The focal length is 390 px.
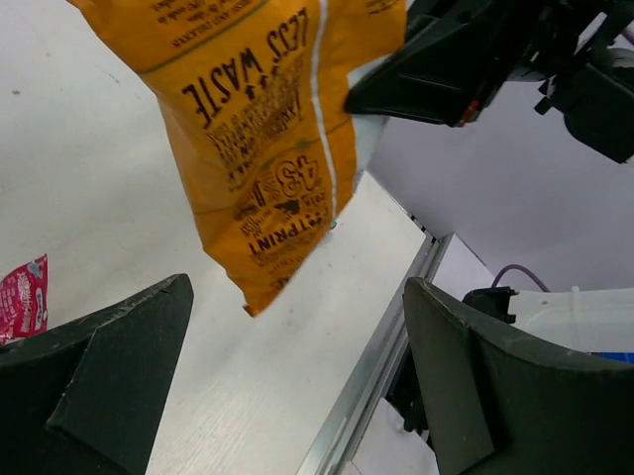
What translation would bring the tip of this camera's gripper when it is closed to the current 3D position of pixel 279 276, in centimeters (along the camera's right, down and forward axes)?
(-1.5, 0.7, 11.6)

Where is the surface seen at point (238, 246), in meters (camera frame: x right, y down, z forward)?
(-0.044, 0.003, 0.239)

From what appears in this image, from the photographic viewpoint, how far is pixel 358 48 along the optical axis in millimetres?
202

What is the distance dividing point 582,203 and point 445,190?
8.45 inches

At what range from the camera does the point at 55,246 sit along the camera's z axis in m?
0.35

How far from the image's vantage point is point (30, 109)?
1.317 ft

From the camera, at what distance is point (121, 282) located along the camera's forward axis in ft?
1.22

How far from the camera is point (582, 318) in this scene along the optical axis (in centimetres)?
39.4

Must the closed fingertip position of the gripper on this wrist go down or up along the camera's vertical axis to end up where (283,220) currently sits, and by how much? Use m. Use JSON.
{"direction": "up", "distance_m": 0.030}

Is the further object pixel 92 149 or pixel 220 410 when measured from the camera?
pixel 92 149

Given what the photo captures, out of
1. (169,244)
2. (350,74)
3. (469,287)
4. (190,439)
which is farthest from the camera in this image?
(469,287)

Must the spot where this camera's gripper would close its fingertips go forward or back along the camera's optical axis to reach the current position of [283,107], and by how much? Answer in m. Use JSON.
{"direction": "forward", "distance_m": 0.039}

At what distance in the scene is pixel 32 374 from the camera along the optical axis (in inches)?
2.63

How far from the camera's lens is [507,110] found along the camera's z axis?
1.958 ft

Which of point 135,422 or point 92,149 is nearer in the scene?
point 135,422

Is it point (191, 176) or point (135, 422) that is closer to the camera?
point (135, 422)

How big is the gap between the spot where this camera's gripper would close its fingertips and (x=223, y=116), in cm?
7.5

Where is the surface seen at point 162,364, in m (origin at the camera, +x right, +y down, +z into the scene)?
(-0.047, 0.040, 0.124)

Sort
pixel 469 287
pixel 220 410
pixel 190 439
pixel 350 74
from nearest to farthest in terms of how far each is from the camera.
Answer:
pixel 350 74 < pixel 190 439 < pixel 220 410 < pixel 469 287

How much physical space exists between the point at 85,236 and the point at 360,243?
1.200 feet

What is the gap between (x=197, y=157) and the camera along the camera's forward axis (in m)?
0.18

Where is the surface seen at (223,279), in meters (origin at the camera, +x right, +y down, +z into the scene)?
(-0.096, 0.043, 0.434)

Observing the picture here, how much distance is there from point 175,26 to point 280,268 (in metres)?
0.16

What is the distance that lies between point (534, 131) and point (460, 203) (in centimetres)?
17.0

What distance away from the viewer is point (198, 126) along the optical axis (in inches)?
6.13

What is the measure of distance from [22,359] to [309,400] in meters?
0.39

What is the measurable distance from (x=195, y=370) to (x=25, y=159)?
26.4 centimetres
